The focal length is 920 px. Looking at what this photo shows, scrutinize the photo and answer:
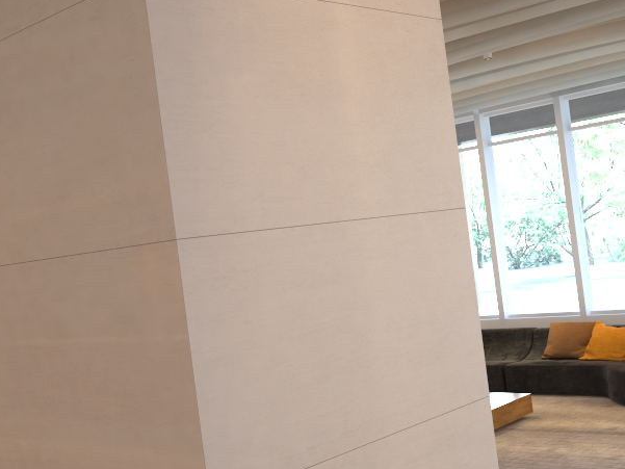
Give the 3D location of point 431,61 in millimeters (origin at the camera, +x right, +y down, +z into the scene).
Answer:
(380, -555, 2995)

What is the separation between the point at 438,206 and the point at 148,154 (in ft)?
3.64

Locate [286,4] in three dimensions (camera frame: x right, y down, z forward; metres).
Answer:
(-0.07, -0.62, 2.50)

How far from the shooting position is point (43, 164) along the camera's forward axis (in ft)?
8.10

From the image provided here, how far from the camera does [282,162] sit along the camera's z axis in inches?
95.5

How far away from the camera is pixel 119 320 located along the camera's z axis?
90.5 inches

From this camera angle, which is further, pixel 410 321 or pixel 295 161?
pixel 410 321

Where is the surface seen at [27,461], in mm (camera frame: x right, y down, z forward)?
(-831, 661, 2649)

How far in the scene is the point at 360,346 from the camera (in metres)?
2.59

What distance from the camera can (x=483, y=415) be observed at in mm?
3019

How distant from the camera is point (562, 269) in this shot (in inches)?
566

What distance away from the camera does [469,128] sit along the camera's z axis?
15259mm

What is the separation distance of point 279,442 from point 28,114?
111cm

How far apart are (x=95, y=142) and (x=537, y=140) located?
1289cm

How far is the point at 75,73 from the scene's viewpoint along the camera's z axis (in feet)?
7.66

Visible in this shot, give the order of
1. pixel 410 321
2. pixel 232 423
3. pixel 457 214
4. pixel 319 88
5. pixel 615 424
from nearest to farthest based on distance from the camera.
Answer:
pixel 232 423
pixel 319 88
pixel 410 321
pixel 457 214
pixel 615 424

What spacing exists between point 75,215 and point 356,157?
810 mm

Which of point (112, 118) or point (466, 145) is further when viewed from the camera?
point (466, 145)

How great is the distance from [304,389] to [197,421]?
367mm

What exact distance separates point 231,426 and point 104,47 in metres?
0.97

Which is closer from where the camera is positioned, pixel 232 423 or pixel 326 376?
pixel 232 423

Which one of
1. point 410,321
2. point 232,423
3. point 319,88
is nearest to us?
point 232,423

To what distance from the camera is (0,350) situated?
2697 mm
